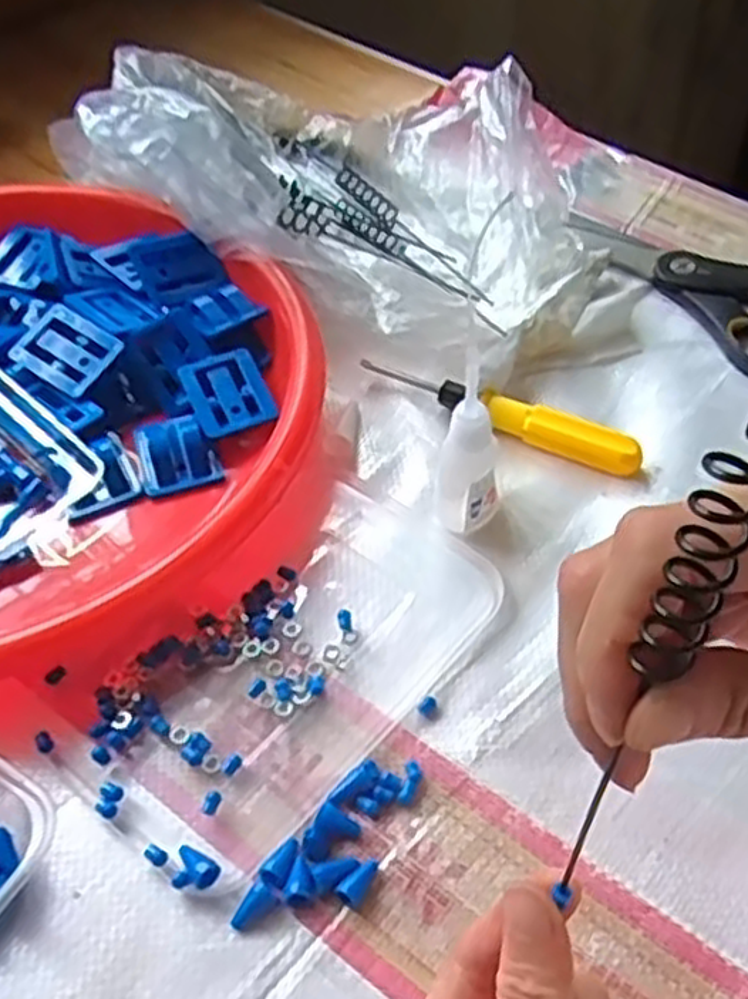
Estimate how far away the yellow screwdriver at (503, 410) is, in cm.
45.2
